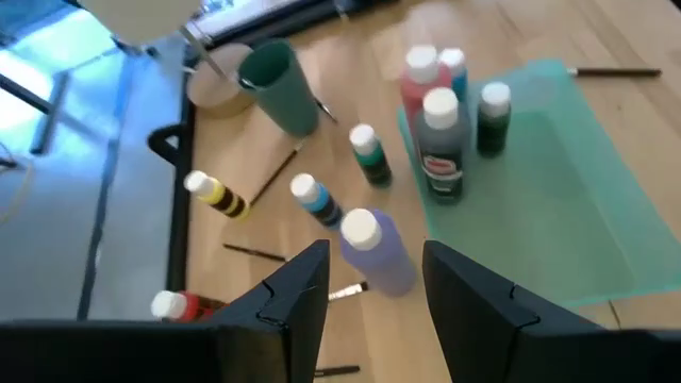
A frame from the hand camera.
With the camera turned upside down around its lens axis, which side of the cup at <270, 73> would the purple bottle at <375, 251> be on, right or left? Return JSON.
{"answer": "left"}

From the camera's perspective, is 'to the left of the cup at <270, 73>' a wrong description of where the purple bottle at <375, 251> is? Return JSON.
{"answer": "yes"}

Suppose the purple bottle at <375, 251> and the cup at <270, 73> were aligned directly in front of the lens, one behind the other. Which would be hidden, the cup at <270, 73> or the purple bottle at <375, 251>? Return JSON.
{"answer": "the cup"}

